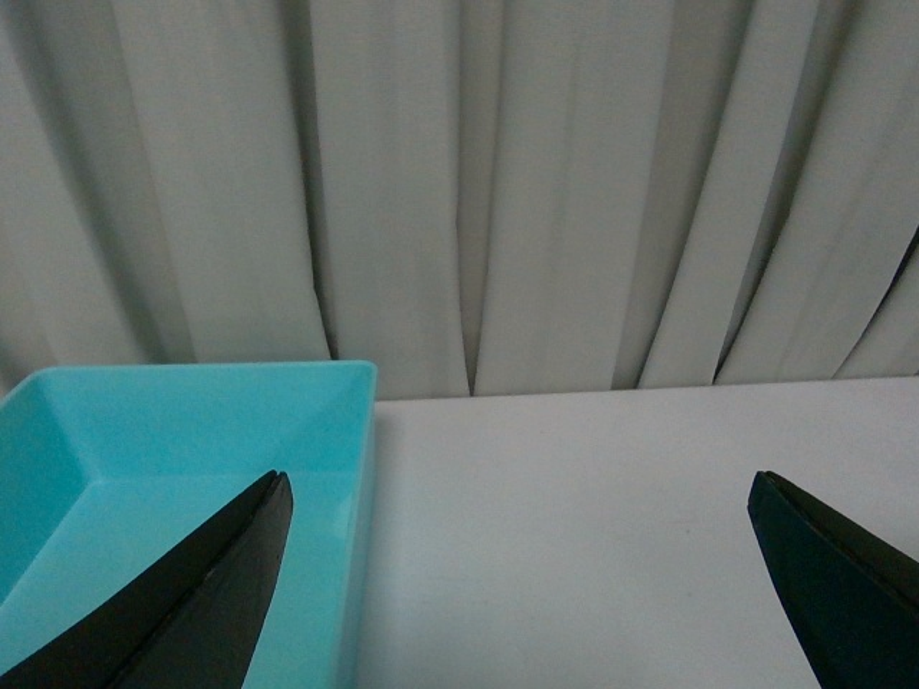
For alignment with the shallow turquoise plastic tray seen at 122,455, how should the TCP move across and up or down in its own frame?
left by 27.0 centimeters, down by 22.1 centimeters
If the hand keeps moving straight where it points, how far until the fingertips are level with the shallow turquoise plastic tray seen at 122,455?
approximately 26.7 centimeters
